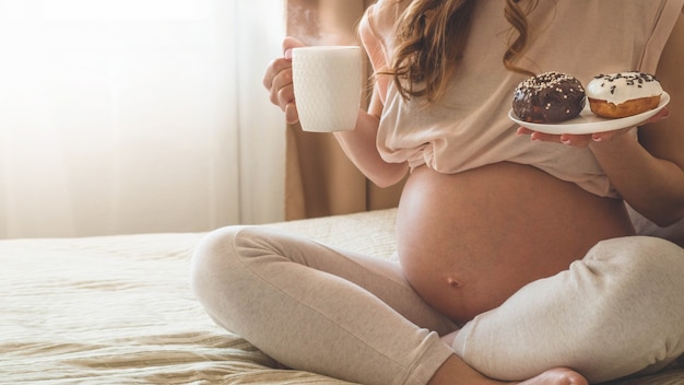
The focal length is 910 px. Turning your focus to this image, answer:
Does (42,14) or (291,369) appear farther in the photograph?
(42,14)

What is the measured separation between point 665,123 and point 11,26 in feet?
5.57

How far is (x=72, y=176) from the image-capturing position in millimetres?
2434

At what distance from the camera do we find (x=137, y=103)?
8.02 ft

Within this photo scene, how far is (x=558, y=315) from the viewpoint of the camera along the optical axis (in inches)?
42.4

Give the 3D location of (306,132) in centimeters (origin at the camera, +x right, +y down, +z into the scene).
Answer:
(-10, -16, 248)

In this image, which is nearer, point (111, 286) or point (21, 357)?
point (21, 357)

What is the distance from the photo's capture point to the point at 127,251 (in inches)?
72.3

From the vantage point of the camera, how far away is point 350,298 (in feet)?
3.94

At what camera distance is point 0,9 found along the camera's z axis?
229 centimetres

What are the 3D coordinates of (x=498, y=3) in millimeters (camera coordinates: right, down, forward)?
(222, -267, 1295)

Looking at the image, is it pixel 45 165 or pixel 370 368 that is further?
pixel 45 165

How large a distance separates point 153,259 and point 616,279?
3.37 feet

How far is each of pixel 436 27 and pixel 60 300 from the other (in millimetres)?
761

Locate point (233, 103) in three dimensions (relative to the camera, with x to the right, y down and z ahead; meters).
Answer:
(-0.30, -0.25, 2.54)

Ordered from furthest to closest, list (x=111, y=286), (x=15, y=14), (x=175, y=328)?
(x=15, y=14) > (x=111, y=286) > (x=175, y=328)

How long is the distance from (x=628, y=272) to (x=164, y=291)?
835 millimetres

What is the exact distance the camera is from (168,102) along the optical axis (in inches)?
97.7

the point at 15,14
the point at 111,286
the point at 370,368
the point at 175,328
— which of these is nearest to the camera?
the point at 370,368

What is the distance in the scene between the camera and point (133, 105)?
244cm

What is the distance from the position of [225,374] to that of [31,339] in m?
0.31

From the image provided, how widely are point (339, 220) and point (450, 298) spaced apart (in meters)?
0.82

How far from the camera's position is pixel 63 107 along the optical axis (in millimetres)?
2389
